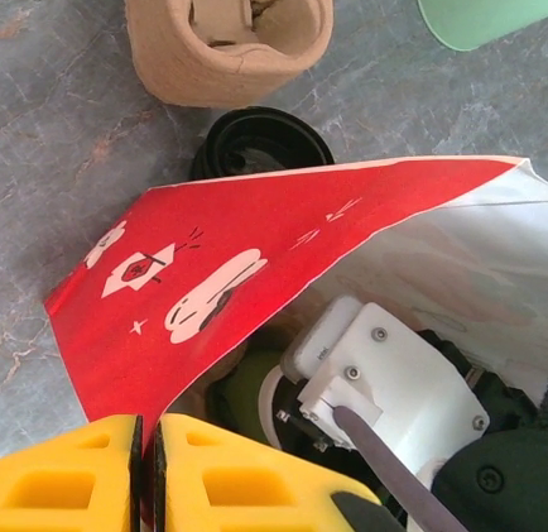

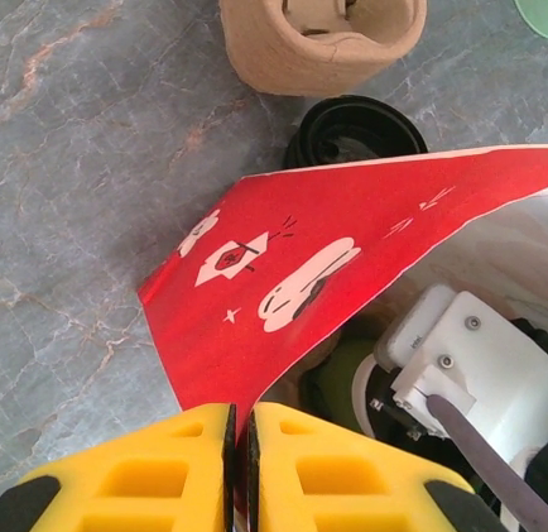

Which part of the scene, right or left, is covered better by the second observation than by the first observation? left
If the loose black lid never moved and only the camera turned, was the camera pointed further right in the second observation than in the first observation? no
